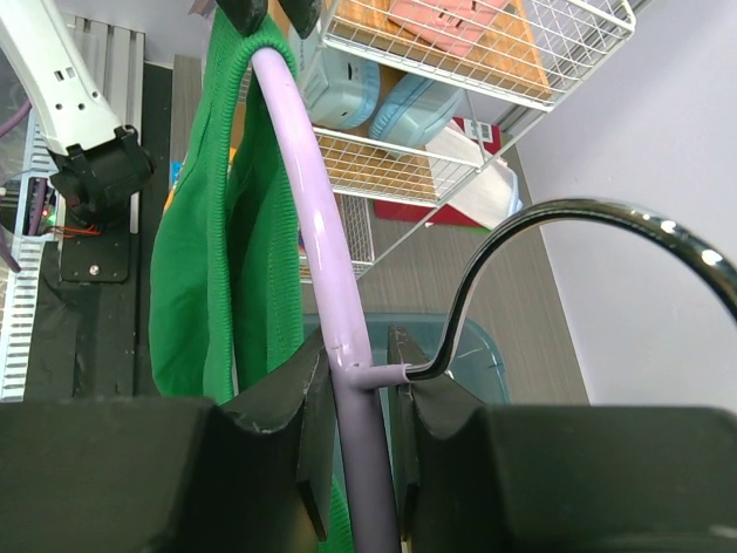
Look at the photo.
3D dist point (677, 293) to the silver hook at (581, 216): 76.1 centimetres
depth to the silver hook at (581, 216): 6.8 centimetres
measured depth of point (244, 414): 7.3 centimetres
camera range to point (677, 293): 68.8 centimetres
point (660, 347) z-depth: 70.9 centimetres
